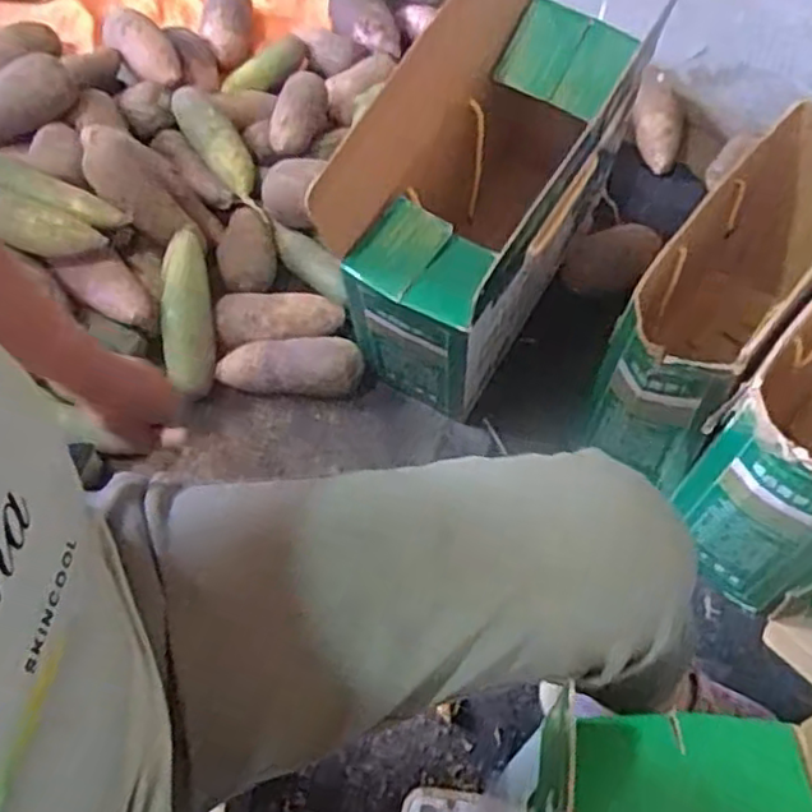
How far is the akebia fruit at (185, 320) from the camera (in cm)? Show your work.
Opposite edges: (182, 227), (196, 395)
Actual size: about 20.2 cm
Size in pixels = sqrt((196 - 182)^2 + (395 - 227)^2) = 169 px
Focal length: about 820 px
Distance = focal length * actual size / size in pixels = 820 * 20.2 / 169 = 98.0 cm
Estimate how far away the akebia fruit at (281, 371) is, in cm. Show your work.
Opposite edges: (215, 368), (363, 368)
Actual size: about 17.7 cm
Size in pixels = 363 - 215 = 148 px
Distance = focal length * actual size / size in pixels = 820 * 17.7 / 148 = 98.1 cm
